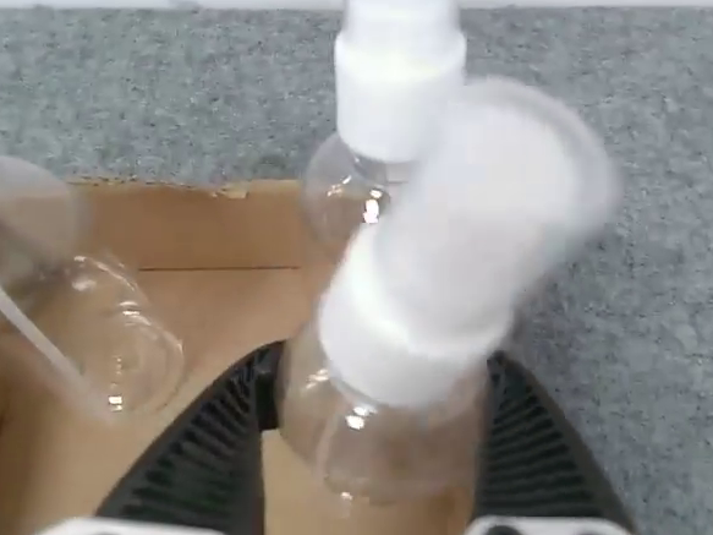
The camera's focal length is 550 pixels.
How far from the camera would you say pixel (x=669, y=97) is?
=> 0.269 m
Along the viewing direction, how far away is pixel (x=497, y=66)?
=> 0.275 m
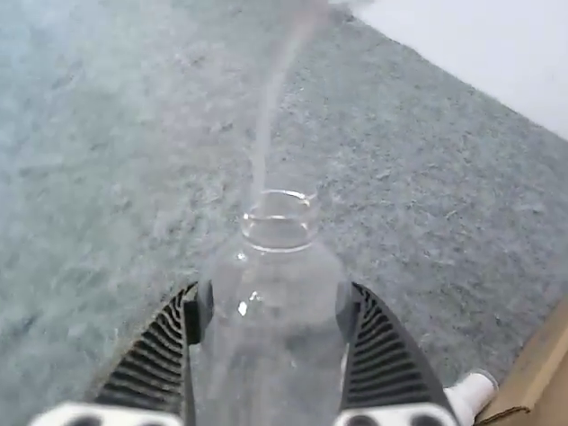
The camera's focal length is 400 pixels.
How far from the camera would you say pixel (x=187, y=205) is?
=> 0.302 m
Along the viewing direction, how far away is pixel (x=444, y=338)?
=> 0.254 m
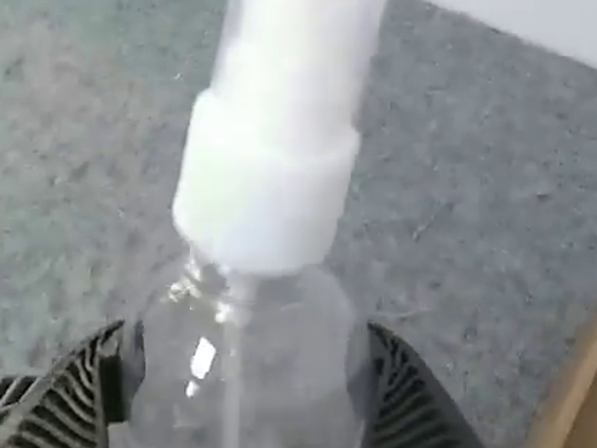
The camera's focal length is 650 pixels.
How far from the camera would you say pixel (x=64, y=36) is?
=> 0.445 m
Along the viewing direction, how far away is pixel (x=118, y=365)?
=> 0.113 m
